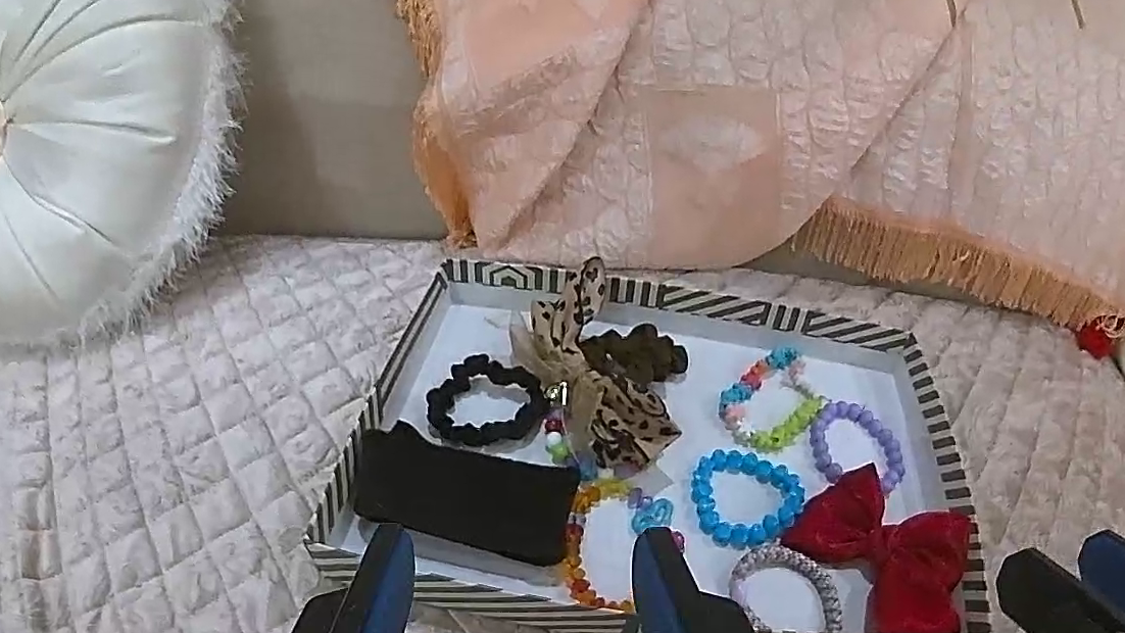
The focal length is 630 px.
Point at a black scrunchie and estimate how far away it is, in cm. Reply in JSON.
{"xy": [439, 402], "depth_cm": 35.9}
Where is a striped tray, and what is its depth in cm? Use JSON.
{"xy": [853, 360], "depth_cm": 39.2}
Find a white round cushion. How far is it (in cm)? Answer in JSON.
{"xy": [70, 120], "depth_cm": 33.9}
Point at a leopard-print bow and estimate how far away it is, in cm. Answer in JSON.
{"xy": [621, 421], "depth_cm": 32.1}
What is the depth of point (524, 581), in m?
0.290
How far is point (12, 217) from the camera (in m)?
0.349
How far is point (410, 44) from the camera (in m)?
0.432
